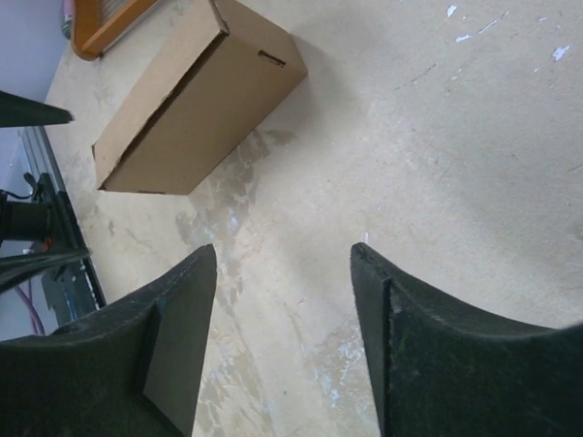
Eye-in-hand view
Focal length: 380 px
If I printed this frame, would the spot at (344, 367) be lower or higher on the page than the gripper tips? lower
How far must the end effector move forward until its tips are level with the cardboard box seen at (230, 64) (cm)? 16.2
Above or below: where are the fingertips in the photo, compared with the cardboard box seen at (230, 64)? below
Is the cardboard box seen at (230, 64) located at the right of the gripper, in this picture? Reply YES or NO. NO
